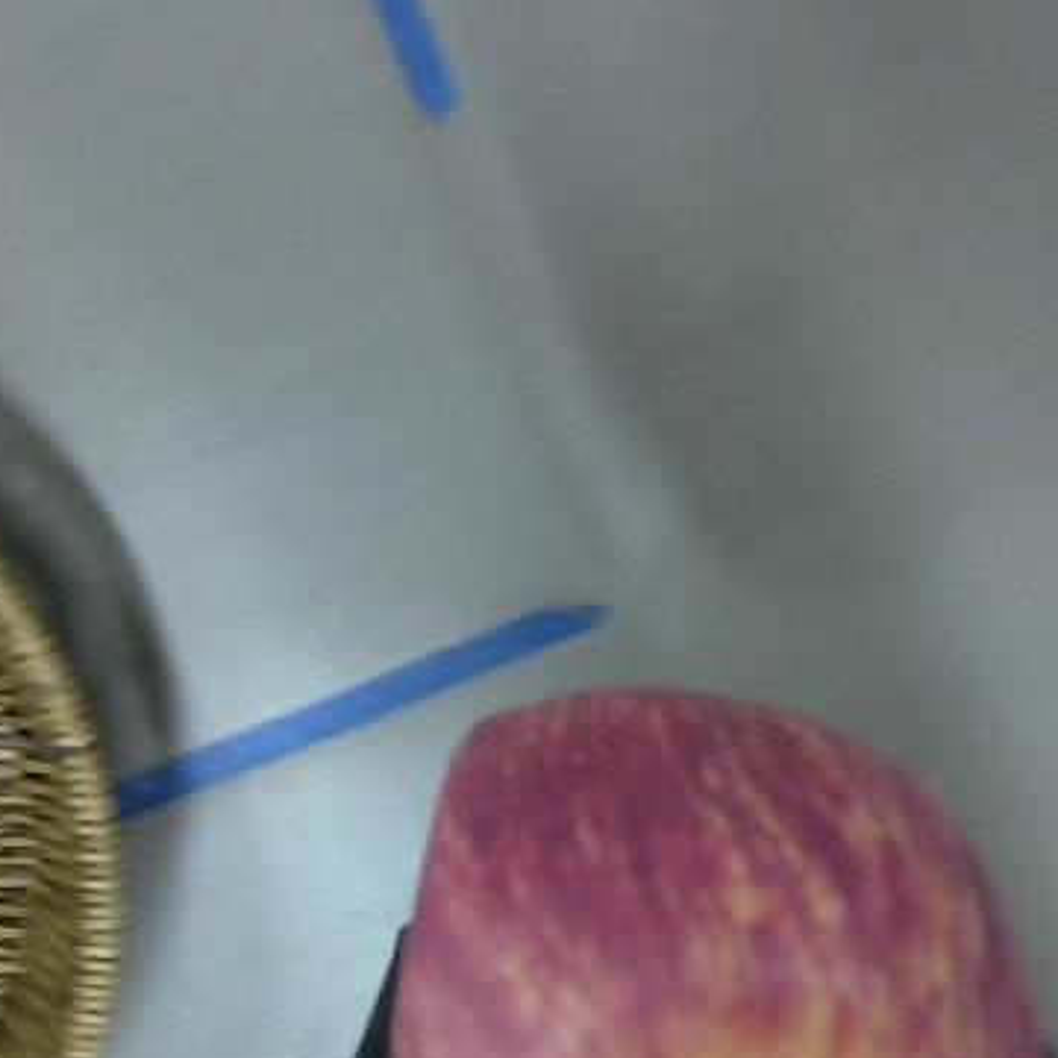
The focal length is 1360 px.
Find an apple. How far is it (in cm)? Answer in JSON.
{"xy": [715, 1006], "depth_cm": 10.9}
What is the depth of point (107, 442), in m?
0.32
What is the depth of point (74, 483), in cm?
31.9
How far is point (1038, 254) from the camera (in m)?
0.31
